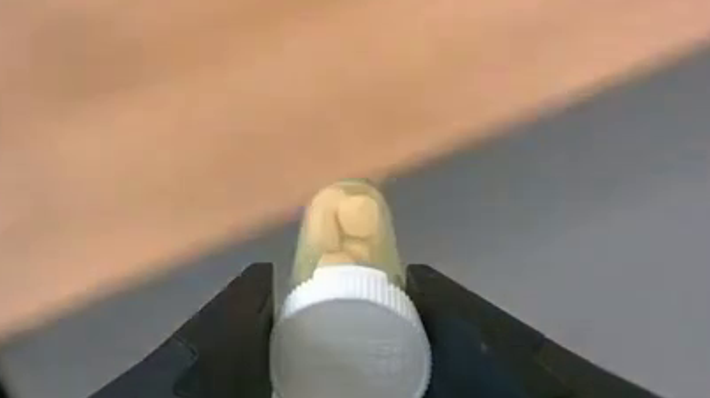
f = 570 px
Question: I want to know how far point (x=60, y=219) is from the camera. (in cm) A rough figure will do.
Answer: Approx. 19 centimeters.

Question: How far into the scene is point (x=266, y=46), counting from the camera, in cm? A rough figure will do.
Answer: Approx. 18 centimeters.

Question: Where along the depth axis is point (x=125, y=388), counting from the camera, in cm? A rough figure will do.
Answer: Approx. 6 centimeters.

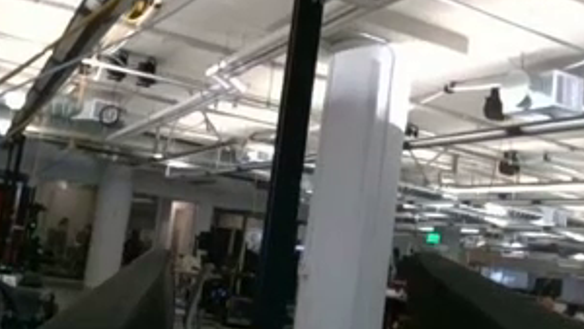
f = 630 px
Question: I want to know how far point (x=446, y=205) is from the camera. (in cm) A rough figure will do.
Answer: Approx. 496 centimeters.

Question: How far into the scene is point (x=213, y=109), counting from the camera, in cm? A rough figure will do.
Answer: Approx. 443 centimeters.

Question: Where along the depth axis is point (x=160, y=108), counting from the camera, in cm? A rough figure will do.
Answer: Approx. 437 centimeters.

